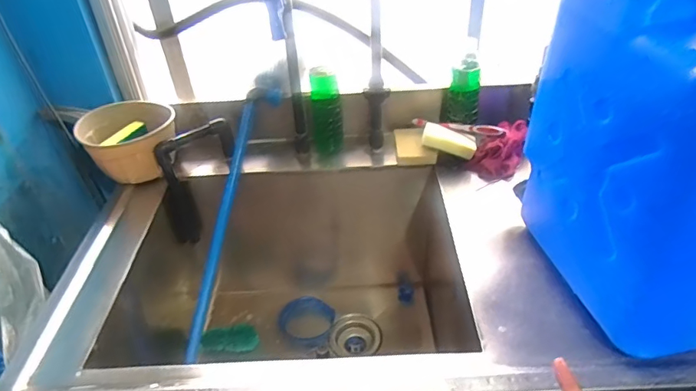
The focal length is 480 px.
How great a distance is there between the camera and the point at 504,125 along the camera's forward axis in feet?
3.18

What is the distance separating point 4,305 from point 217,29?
0.65 m

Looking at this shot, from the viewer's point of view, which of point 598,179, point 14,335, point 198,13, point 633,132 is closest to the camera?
point 633,132

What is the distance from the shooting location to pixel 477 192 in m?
0.86

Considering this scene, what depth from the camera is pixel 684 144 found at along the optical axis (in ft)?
1.46

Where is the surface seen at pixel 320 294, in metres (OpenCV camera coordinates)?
(-0.065, 0.237, 1.138)

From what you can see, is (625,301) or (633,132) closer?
(633,132)

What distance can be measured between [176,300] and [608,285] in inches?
35.51

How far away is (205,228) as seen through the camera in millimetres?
1011

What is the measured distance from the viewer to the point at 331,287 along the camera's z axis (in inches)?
44.94

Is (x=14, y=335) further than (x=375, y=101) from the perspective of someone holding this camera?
No

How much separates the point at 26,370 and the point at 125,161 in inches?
15.14

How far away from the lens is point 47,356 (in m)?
0.63

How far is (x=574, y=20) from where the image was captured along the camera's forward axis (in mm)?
560

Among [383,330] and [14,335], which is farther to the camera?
[383,330]

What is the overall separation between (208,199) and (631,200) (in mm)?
784

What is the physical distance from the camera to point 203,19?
1.01 meters

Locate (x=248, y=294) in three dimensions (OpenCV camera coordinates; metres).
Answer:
(-0.237, 0.235, 1.138)

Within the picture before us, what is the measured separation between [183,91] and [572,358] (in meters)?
0.93

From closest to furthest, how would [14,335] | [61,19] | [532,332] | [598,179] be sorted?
[598,179], [532,332], [14,335], [61,19]

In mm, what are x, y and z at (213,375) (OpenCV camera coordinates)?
(-171, 229, 608)

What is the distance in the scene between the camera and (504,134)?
882mm

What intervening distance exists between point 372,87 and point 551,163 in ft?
1.21
